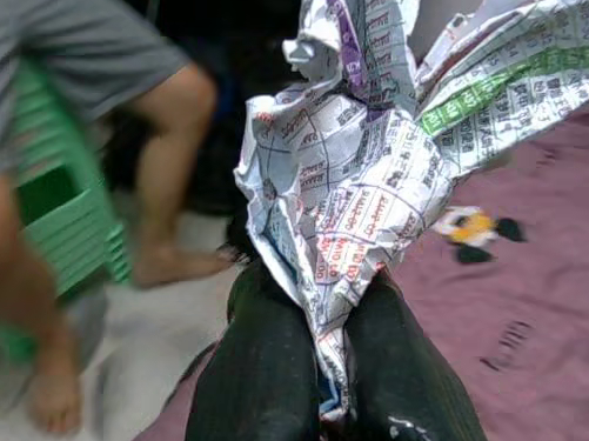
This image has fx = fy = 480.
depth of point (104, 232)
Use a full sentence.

As far as I can tell, point (104, 232) is 99.8 centimetres from the camera.

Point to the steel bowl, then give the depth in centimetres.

I can't tell, because I don't see any steel bowl.

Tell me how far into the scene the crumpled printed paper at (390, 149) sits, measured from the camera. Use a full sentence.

The crumpled printed paper at (390, 149) appears at a camera distance of 8.2 centimetres.

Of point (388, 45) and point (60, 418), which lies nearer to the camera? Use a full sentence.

When point (388, 45) and point (60, 418) are compared by distance to the camera, the closer is point (388, 45).

